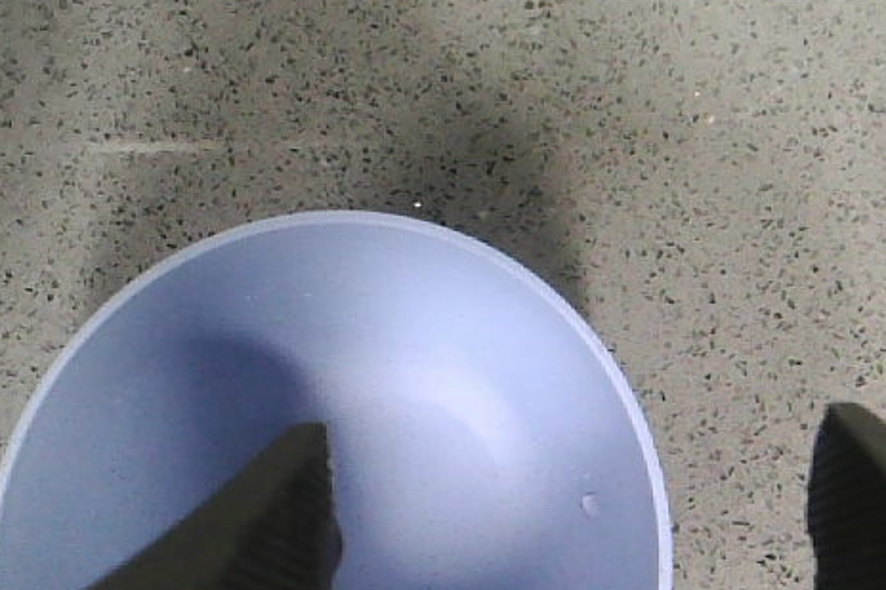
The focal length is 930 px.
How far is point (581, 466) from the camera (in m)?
0.236
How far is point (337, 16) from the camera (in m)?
0.302
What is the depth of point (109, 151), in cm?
29.5
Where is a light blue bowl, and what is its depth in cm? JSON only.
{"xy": [505, 579], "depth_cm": 25.0}
